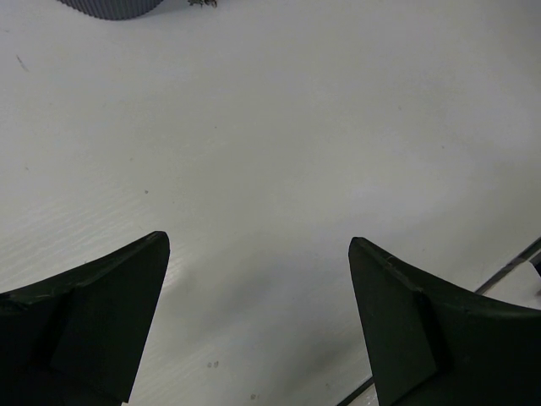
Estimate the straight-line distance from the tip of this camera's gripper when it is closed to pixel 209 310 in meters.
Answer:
0.14

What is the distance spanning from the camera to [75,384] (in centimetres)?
8.1

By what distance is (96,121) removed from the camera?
0.28 m

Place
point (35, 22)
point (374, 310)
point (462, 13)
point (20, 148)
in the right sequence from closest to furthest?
1. point (374, 310)
2. point (20, 148)
3. point (35, 22)
4. point (462, 13)

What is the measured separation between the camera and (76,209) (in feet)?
0.85

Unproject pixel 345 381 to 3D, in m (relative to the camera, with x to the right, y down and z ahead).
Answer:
(0.062, 0.145, 0.272)

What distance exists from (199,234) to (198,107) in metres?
0.12

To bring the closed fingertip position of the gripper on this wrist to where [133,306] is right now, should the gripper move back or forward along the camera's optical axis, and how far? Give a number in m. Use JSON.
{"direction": "back", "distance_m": 0.036}

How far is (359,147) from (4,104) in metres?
0.31

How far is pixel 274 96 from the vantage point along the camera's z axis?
1.052 feet

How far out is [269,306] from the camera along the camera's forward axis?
273mm

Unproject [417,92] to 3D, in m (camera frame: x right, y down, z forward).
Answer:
(0.161, -0.124, 0.361)

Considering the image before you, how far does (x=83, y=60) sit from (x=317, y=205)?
24.3 cm

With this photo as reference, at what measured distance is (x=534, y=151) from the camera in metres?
0.38

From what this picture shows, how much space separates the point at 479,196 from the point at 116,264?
0.36m

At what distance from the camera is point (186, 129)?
0.29 metres

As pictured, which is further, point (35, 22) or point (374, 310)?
point (35, 22)

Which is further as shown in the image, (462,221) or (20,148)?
(462,221)

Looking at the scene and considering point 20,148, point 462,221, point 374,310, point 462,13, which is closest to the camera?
point 374,310

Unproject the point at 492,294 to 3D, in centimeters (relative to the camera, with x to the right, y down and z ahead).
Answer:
(21.6, 8.6, 31.9)

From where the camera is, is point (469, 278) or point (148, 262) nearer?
point (148, 262)

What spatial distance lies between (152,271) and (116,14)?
0.895ft

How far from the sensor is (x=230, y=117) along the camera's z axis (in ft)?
1.00

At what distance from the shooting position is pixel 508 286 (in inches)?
12.78

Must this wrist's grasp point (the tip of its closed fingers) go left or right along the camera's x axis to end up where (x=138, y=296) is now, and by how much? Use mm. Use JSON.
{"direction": "left", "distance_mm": 41}

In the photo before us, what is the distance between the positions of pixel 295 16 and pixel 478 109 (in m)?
0.23

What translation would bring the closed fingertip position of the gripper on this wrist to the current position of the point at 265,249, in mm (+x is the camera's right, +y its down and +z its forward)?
(1, 21, 134)
